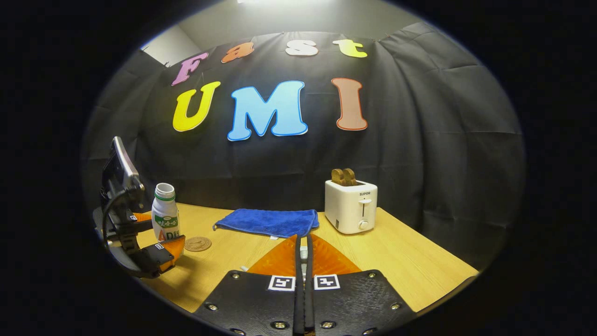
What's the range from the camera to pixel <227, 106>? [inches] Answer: I'd say 23in.
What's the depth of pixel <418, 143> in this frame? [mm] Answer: 486mm from the camera.
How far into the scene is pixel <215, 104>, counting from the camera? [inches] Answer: Maybe 23in.
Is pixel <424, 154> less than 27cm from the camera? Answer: No.
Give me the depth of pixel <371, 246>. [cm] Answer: 32cm.
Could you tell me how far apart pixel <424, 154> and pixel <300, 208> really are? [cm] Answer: I'd say 62cm.
